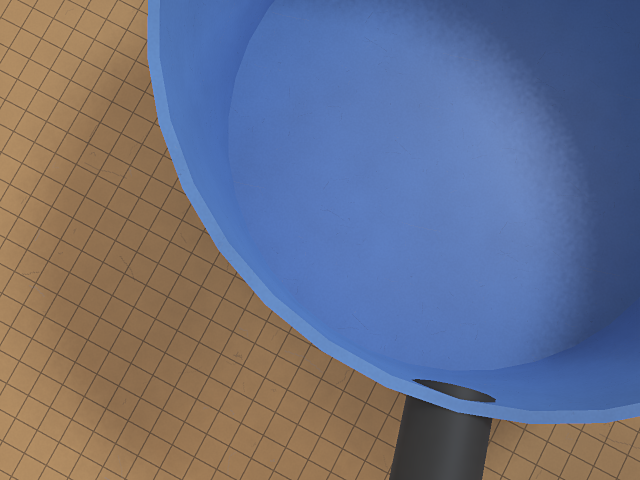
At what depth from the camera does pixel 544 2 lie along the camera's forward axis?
0.300 metres

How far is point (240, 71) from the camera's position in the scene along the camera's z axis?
0.975 ft

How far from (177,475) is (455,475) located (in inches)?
5.81

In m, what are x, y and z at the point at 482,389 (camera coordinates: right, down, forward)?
(0.047, 0.044, 0.214)

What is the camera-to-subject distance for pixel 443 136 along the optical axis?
294 millimetres

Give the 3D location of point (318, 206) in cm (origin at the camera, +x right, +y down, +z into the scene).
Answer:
(-0.1, -1.3, 29.1)

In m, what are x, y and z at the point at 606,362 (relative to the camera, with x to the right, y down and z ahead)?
(0.091, 0.039, 0.235)

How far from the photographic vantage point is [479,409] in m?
0.172

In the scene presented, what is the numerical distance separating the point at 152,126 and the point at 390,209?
102mm

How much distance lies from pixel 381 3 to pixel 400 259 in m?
0.105

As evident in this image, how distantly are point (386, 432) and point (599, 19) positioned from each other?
0.187 m

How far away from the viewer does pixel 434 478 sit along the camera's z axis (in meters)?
0.168

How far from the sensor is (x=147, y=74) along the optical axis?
0.301m

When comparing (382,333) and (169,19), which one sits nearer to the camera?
(169,19)

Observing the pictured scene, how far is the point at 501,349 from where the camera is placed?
284 mm

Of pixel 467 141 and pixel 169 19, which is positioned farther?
pixel 467 141

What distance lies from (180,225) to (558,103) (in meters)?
0.159

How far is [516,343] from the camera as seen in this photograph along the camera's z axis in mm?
284

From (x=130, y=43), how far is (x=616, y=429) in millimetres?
248

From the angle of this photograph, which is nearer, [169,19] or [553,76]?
[169,19]

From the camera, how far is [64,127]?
29.9 cm
